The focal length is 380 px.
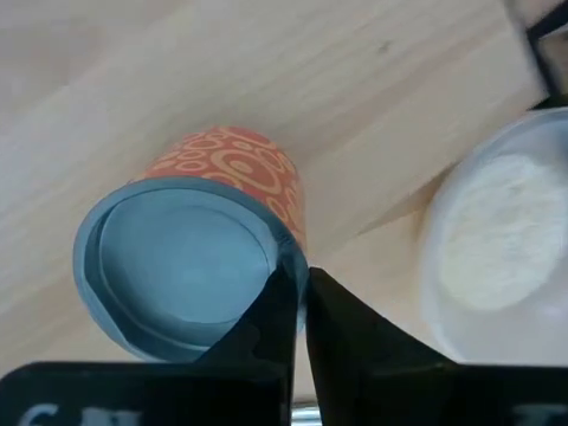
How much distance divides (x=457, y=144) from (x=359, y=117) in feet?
0.18

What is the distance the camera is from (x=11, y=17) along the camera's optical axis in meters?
0.14

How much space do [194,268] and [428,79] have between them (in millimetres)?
142

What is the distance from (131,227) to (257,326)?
0.183ft

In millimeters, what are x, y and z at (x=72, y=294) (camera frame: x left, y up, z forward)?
(92, -35, 160)

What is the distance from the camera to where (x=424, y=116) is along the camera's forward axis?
0.611 ft

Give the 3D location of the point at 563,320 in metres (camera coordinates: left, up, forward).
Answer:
(-0.180, -0.069, 0.255)

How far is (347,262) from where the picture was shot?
241 mm

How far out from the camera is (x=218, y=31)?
0.513ft

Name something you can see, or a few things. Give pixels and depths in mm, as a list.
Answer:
- whitish bowl [524,237]: 253 mm
- orange-patterned can [195,260]: 111 mm

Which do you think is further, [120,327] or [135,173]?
[135,173]

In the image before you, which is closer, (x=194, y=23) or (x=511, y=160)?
(x=194, y=23)

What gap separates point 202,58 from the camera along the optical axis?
0.16 meters

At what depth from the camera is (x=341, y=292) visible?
3.52 inches

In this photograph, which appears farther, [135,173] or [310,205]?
[310,205]

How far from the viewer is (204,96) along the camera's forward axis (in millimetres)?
159

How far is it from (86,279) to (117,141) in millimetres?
71

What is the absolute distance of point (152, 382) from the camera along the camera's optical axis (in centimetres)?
3.4
